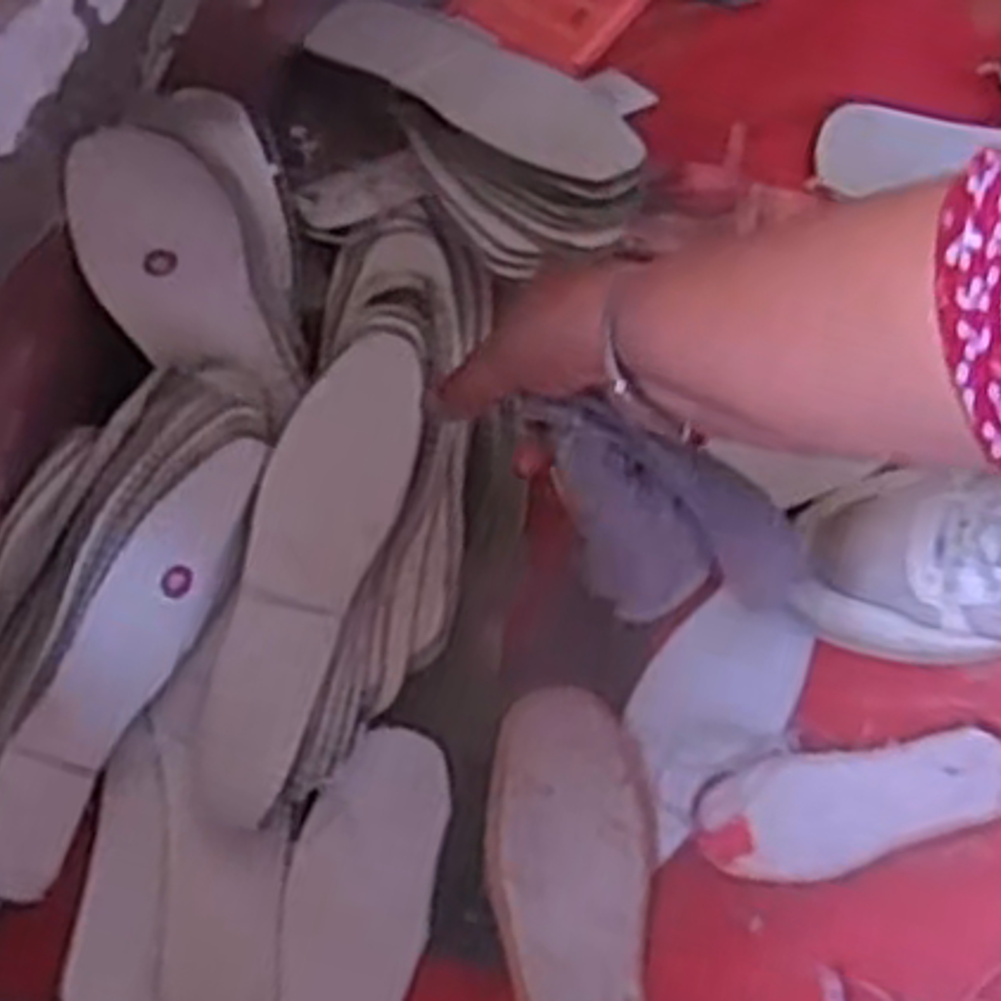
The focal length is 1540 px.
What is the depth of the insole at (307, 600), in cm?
69.4
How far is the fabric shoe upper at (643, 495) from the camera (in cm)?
61.9
